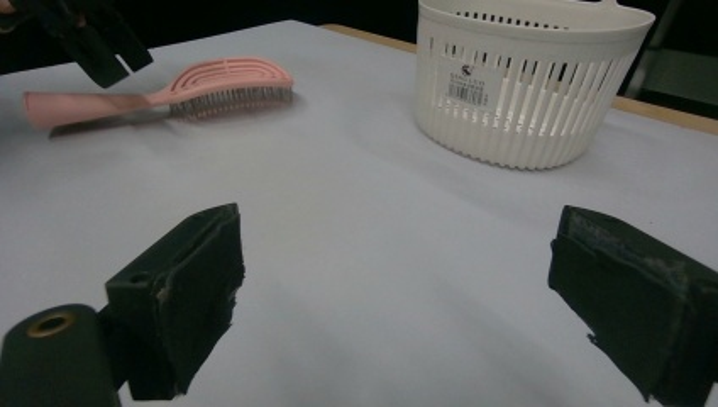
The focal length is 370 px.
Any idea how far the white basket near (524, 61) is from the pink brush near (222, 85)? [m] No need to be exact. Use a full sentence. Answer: Taking depth into account, the white basket near (524, 61) and the pink brush near (222, 85) are 0.25 metres apart.
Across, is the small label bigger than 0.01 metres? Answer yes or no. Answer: yes
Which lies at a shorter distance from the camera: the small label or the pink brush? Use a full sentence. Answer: For the small label versus the pink brush, closer to the camera is the small label.
